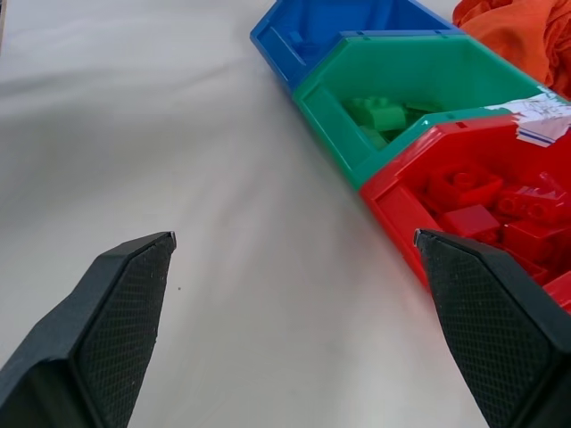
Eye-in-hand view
Question: Which sits in front relative to the camera, the spot at 492,332 or the spot at 294,177?
Answer: the spot at 492,332

Question: Which sits in front relative to the camera, the spot at 396,192 or the spot at 343,203?
Answer: the spot at 396,192

Question: Is the gap between the camera and the spot at 451,133 smaller than 5 inches?
Answer: nope

Question: what is distance of the spot at 310,286 to the camera
Answer: 9.0 inches

Question: Please tell me the depth of the spot at 555,242 as seen from the camera.
Answer: 8.0 inches

Question: what's the real distance the spot at 492,332 to the spot at 294,177
Answer: 9.1 inches

